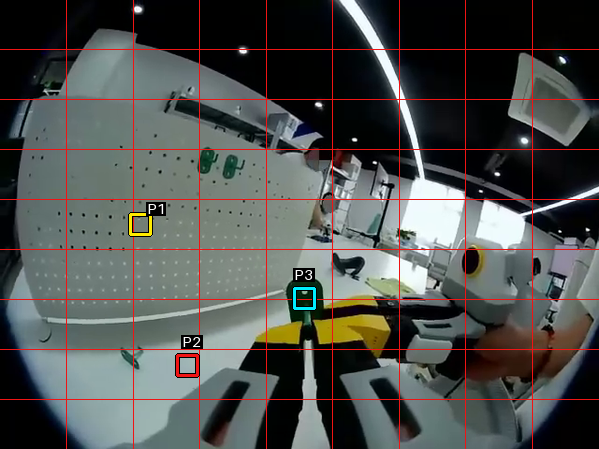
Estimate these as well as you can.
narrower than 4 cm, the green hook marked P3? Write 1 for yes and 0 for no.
1

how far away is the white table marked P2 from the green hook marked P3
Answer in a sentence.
The direct distance between the green hook marked P3 and the white table marked P2 works out to 27 cm.

